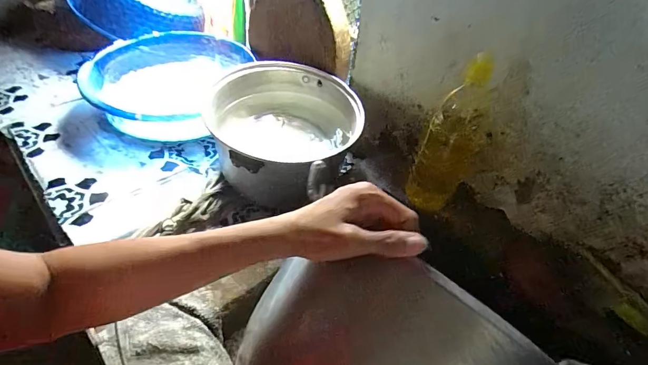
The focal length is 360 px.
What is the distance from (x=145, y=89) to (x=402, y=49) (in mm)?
615

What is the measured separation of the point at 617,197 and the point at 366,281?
0.39 meters

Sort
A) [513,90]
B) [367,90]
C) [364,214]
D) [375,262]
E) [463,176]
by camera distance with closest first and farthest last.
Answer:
[364,214] < [375,262] < [513,90] < [463,176] < [367,90]

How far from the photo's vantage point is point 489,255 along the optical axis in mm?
631

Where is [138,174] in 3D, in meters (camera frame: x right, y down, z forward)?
(-0.345, -0.014, 0.672)

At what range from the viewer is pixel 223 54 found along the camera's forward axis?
940mm

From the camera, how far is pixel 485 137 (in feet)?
1.86

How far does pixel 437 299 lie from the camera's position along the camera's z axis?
312 mm

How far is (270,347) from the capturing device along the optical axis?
0.35 meters

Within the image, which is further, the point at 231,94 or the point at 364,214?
the point at 231,94

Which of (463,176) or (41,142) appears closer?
(463,176)

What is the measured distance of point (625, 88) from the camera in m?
0.43

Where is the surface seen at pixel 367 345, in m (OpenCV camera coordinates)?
(0.040, 0.150, 0.331)

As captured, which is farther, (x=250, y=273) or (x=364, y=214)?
(x=250, y=273)

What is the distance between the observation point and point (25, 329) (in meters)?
0.29

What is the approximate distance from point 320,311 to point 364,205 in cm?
13.1

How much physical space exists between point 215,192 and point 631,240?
63.9cm

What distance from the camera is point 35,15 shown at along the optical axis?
102.9 cm

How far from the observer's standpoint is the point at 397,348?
1.054ft

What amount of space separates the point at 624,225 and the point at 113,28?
116.6 centimetres

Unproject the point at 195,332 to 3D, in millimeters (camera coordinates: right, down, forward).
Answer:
(-162, 189, 455)

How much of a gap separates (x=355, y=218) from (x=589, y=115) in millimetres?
387

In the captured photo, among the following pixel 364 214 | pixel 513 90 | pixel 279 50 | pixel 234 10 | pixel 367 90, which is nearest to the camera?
pixel 364 214
